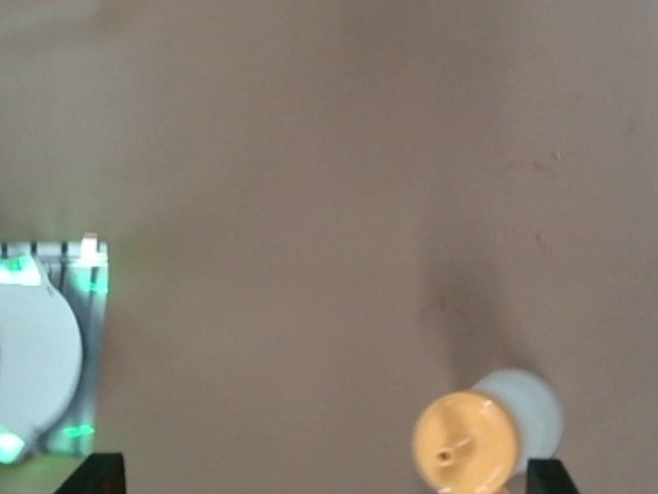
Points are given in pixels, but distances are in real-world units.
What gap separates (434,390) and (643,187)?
21.3 centimetres

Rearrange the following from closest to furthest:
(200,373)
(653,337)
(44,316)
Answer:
(653,337) → (200,373) → (44,316)

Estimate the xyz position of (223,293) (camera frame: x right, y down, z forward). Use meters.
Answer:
(-0.091, 0.040, 0.603)

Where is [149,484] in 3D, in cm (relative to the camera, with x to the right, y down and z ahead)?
(-15.4, 20.4, 60.5)

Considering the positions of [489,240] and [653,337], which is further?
[489,240]

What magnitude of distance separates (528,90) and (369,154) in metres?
0.14

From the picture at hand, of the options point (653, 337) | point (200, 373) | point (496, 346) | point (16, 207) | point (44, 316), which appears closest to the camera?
point (653, 337)

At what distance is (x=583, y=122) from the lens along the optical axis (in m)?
0.50

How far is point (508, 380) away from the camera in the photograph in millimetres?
462

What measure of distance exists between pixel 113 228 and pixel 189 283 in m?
0.10

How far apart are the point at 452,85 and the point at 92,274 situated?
380mm

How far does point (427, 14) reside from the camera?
0.56 metres

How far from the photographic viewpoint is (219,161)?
62.6cm

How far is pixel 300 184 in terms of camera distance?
0.59 metres

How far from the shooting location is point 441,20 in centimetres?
55.7

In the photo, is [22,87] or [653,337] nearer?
[653,337]

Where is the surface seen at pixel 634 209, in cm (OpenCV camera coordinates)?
(21.9, -2.7, 47.4)

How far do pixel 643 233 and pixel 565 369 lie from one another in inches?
4.37

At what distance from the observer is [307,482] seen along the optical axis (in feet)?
1.79

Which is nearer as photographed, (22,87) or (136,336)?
(136,336)

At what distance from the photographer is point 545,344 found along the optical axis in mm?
485

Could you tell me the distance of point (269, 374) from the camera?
0.57 m

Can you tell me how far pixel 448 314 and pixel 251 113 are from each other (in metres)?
0.26
